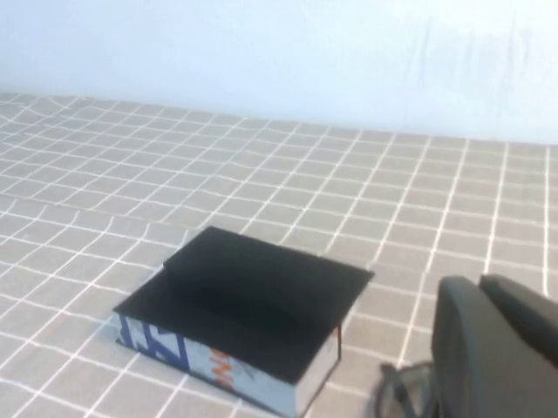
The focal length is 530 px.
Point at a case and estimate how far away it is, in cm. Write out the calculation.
Location: (245, 300)
Edges: (155, 274), (341, 350)
Size in pixels = √((341 − 155)² + (350 − 274)²) = 201 px
Real size ≈ 17.0 cm
Distance = focal length × real size ÷ size in pixels = 530 × 17.0 ÷ 201 = 44.8 cm
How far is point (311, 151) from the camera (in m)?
0.752
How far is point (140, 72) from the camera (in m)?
0.898
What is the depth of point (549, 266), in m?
0.493
